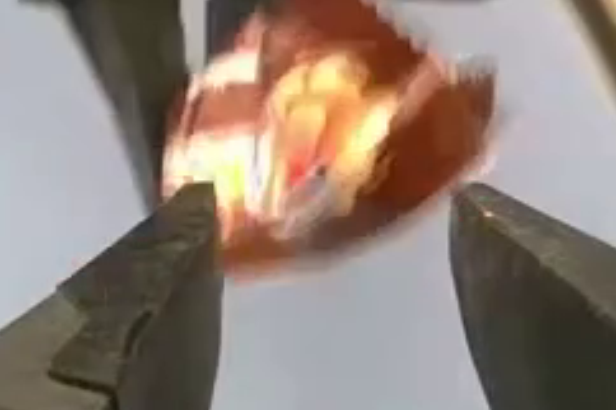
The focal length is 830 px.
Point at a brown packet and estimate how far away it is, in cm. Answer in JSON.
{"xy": [332, 131], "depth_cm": 13.0}
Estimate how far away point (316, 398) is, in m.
0.268
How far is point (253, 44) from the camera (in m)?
0.147
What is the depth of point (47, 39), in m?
0.350
